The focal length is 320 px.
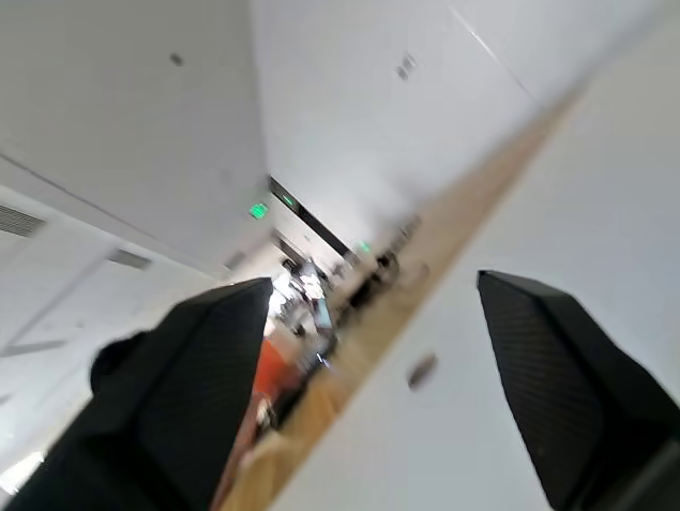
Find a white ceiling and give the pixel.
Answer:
[126,105]

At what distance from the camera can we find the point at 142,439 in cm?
5.0

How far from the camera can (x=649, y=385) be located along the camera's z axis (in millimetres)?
48

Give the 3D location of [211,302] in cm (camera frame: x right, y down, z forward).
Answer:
(-2.8, 1.0, 7.1)

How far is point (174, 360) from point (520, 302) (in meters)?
0.073

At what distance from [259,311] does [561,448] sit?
74 mm

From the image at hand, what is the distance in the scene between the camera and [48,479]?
4.3 cm

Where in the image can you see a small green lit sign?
[259, 211]

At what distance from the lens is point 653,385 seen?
1.90 inches

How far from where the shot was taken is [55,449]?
0.046 metres

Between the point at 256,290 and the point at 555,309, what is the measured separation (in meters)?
0.071

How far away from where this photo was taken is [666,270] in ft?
0.729

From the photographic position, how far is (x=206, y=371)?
0.065 m

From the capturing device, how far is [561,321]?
0.061m

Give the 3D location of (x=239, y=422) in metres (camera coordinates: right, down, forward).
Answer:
(-0.023, 0.039, 0.074)
